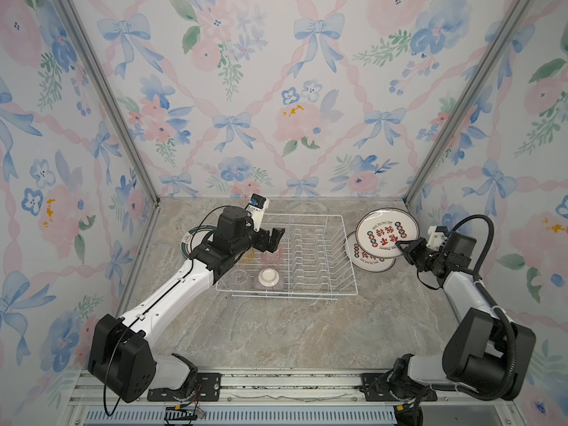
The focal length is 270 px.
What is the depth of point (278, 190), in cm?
123.6
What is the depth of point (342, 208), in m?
1.20
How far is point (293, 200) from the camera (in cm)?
124.1
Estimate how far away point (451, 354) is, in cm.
46.7
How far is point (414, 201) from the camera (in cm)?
123.3
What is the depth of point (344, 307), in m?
0.91
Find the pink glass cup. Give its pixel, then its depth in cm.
(275, 258), 93.9 cm
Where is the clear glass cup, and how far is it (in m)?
(238, 276), 0.861 m
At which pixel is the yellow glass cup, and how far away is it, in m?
(248, 257), 0.978 m
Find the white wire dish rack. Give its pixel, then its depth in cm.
(312, 259), 102.5 cm
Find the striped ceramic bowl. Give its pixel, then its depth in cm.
(268, 277), 89.3 cm
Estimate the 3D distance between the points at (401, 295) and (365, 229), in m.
0.27
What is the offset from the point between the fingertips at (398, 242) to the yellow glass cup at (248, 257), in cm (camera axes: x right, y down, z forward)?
-50.3, 6.1, 9.7
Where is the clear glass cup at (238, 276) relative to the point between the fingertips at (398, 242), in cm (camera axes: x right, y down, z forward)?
-52.8, 10.6, -2.0
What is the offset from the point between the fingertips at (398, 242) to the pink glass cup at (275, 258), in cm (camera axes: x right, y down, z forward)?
-40.5, 5.7, 5.8
